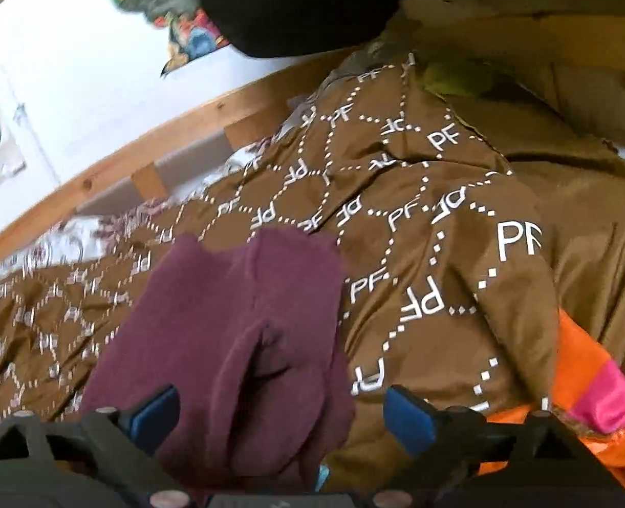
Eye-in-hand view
**what is distance of pixel column 261, row 66 to the camera
Measure in cm.**
64.7 cm

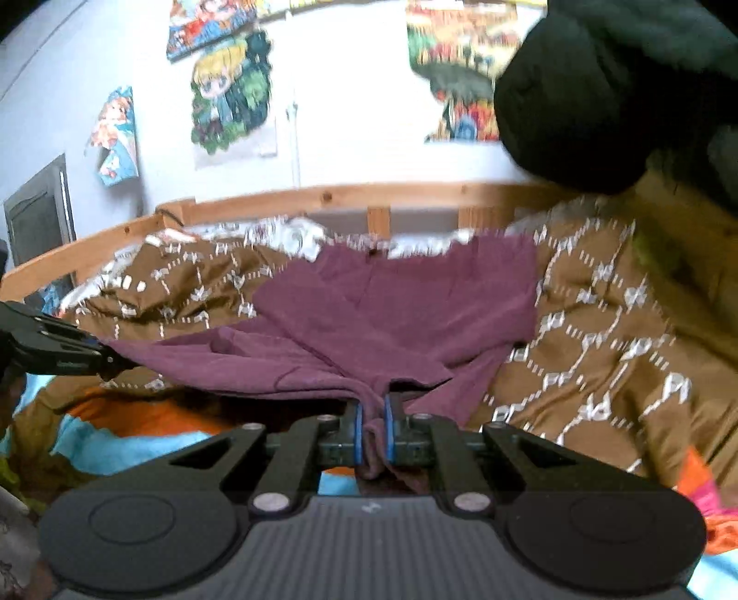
**what is distance of pixel column 541, row 308 to the camera
Measure in cm.**
40.3 cm

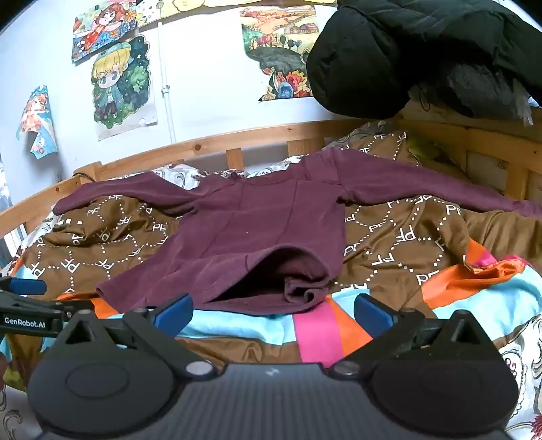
**what is distance of pixel column 249, row 165 to the camera
Measure in cm.**
76.7 cm

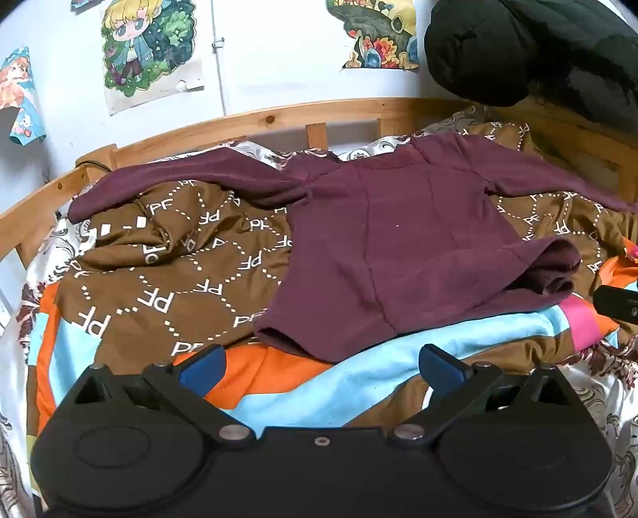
**what is distance of pixel column 314, row 62 to the camera
Measure in cm.**
60.8 cm

